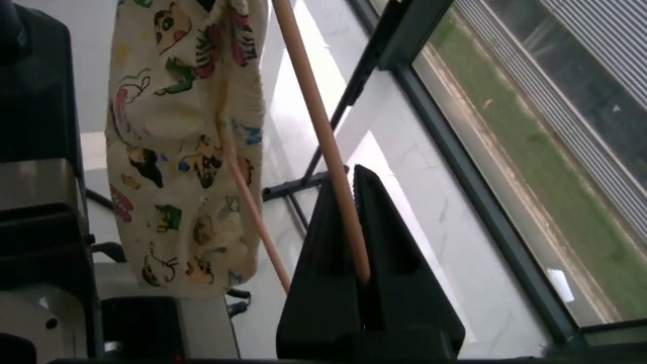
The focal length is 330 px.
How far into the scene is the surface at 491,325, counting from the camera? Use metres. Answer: 1.200 m.
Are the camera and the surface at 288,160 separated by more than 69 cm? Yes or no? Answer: Yes.
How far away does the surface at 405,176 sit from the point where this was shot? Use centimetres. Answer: 143.0 cm.
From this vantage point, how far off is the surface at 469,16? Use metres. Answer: 1.375 m.
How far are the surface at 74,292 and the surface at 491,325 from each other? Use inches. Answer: 51.8 in.
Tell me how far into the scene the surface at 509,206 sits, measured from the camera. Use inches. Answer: 53.8 in.
